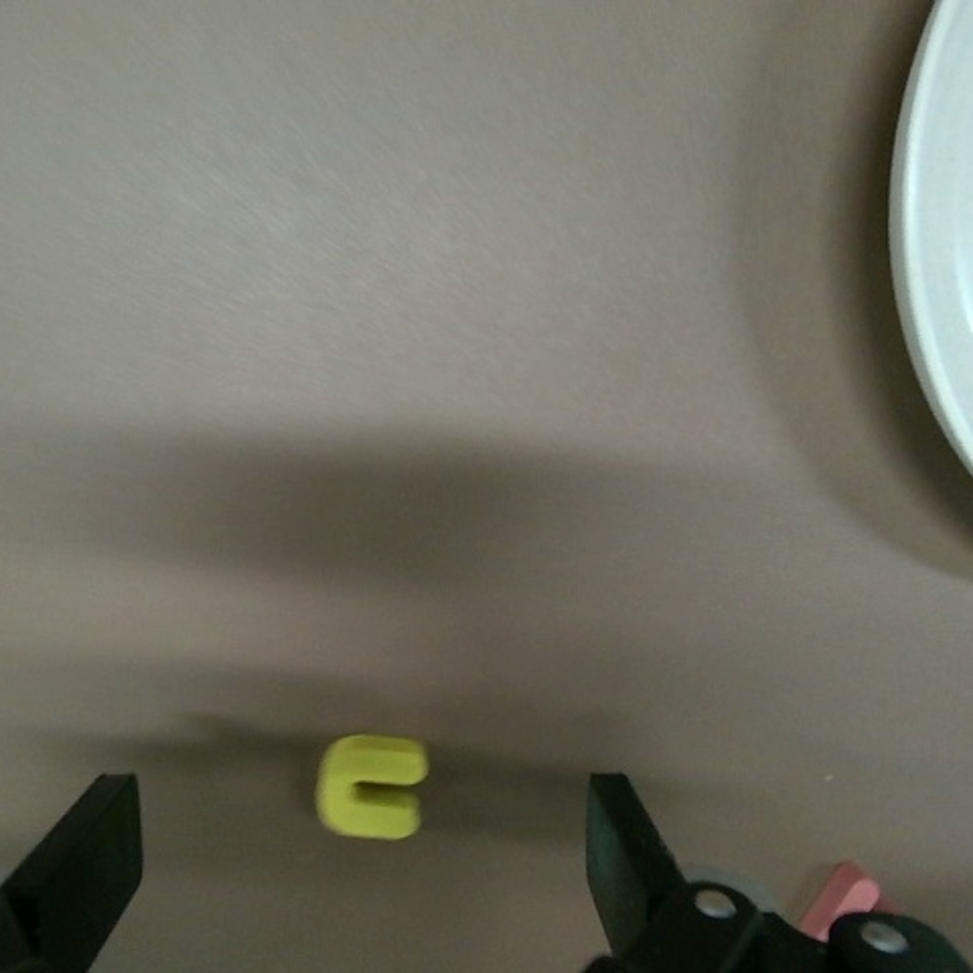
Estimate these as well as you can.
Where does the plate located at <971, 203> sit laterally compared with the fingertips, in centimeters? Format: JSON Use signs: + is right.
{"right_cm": 13.7}
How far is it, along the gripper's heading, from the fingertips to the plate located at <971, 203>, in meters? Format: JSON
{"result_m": 0.024}
